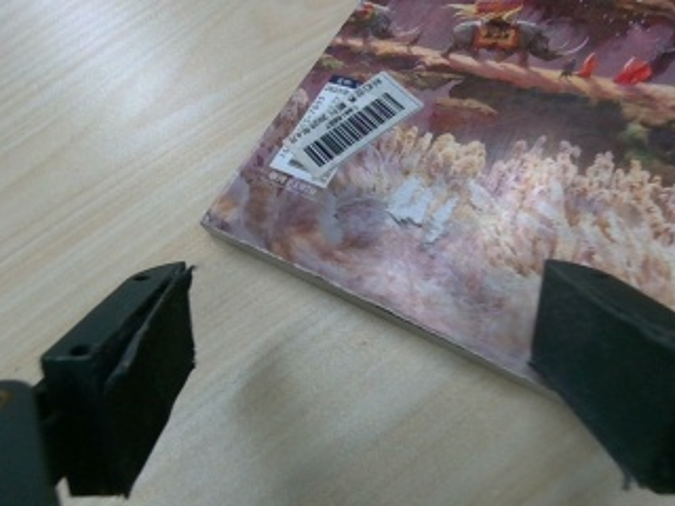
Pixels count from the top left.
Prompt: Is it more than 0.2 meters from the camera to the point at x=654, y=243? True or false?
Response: False.

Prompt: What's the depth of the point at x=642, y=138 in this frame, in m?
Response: 0.120 meters.

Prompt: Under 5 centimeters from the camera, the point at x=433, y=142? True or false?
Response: False.

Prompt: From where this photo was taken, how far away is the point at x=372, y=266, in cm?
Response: 10.9 centimeters.

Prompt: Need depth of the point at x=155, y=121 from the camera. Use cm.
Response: 16.2 centimeters.

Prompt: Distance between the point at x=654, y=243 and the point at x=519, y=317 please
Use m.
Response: 0.034 meters.

